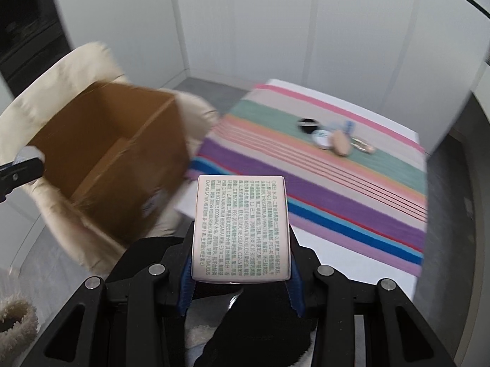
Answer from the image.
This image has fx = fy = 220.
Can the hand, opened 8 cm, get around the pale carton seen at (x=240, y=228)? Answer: yes
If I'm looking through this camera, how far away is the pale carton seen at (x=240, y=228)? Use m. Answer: It's roughly 0.094 m from the lens.
